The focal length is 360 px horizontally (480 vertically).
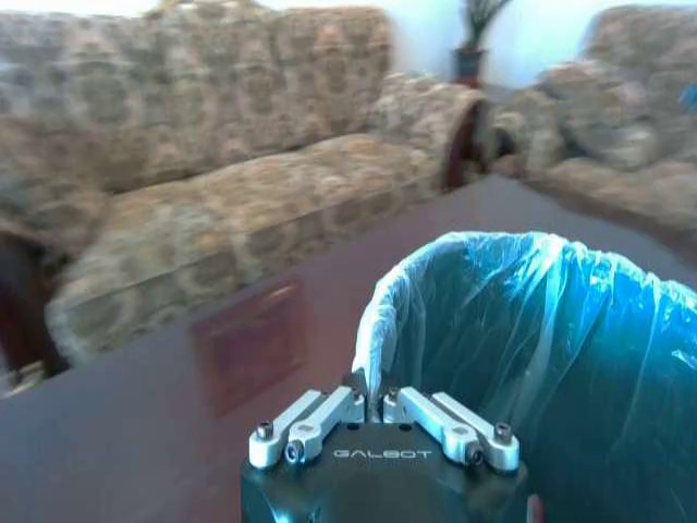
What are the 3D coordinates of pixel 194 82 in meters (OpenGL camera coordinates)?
(-0.705, 0.612, -1.565)

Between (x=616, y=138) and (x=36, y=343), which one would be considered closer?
(x=36, y=343)

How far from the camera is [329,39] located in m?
1.887

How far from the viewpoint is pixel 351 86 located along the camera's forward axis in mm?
1992

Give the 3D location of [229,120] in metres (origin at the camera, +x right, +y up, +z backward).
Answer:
(-0.582, 0.513, -1.660)

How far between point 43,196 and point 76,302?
262mm

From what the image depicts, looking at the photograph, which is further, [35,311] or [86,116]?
[86,116]

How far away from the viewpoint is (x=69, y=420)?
2.076 feet

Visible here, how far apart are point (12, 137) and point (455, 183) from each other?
69.95 inches

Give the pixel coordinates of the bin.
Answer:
(566, 326)

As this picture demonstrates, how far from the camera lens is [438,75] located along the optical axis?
2827mm

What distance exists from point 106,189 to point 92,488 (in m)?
1.160

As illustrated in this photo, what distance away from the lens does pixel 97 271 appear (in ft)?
3.438

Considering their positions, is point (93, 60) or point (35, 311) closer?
point (35, 311)

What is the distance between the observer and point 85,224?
1.130m

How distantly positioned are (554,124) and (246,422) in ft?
5.859

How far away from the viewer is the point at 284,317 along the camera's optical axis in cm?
83.8

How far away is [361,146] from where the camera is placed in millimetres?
1842
